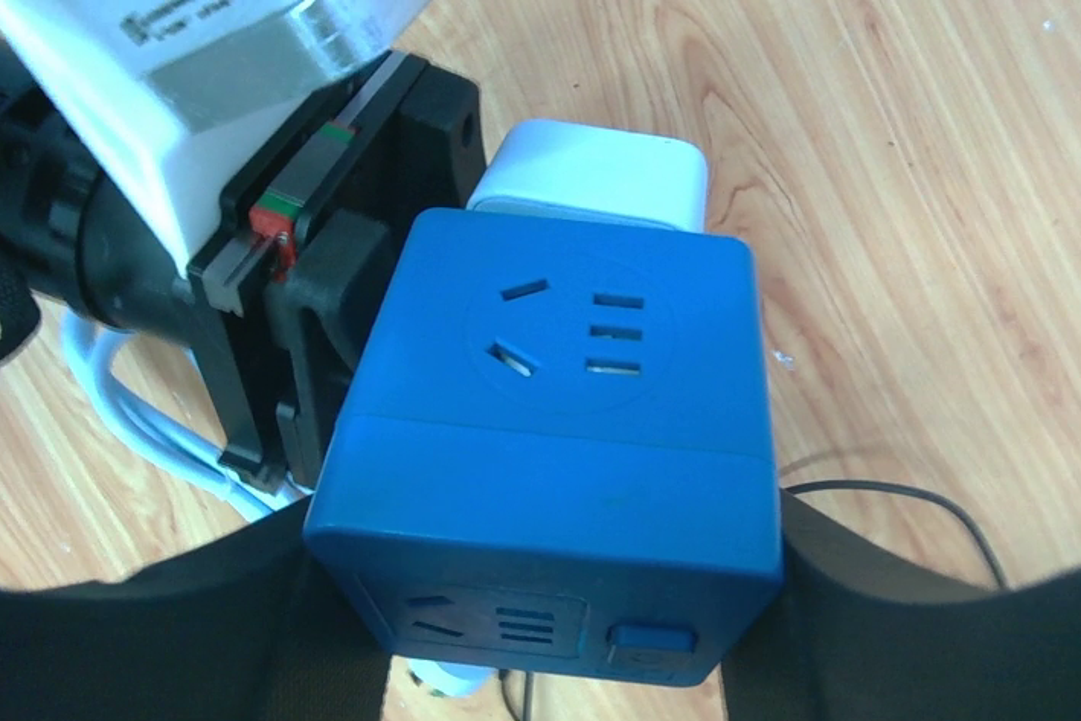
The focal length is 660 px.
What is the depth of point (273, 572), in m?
0.074
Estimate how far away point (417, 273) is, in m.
0.102
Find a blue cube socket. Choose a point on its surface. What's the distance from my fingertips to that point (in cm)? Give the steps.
Where the fingertips would meet: at (559, 448), depth ~ 14.9 cm
Blue cube socket: at (545, 525), depth ~ 7.9 cm
Forward = object depth - fingertip depth = 7.9 - 14.9 = -7.0 cm
Right of the fingertips ~ 0.1 cm
Down from the fingertips ~ 0.0 cm
Total distance = sqrt(forward**2 + right**2 + down**2) = sqrt((-7.0)**2 + 0.1**2 + 0.0**2) = 7.0 cm
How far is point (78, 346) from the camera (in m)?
0.261
